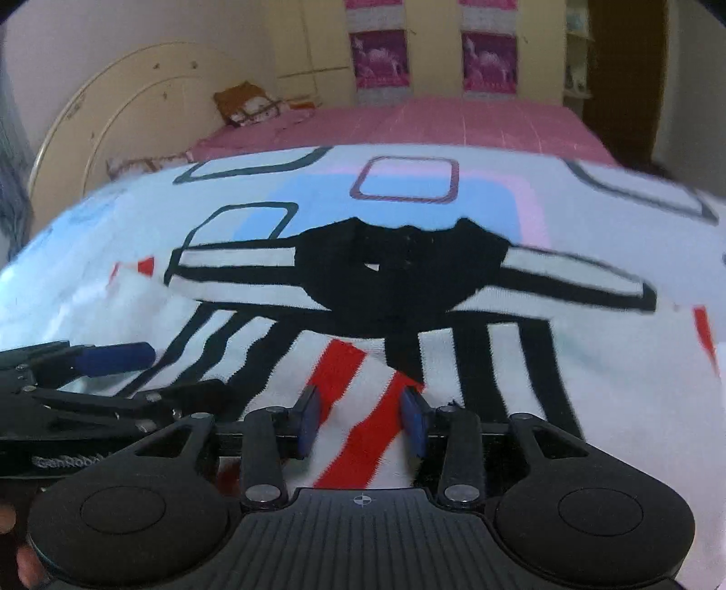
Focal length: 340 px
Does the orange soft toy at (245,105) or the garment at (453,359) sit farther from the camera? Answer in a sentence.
The orange soft toy is deeper.

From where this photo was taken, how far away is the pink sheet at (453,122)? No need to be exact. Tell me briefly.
Estimated at 118 centimetres.

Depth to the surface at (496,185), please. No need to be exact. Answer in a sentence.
It's roughly 31 centimetres from the lens.

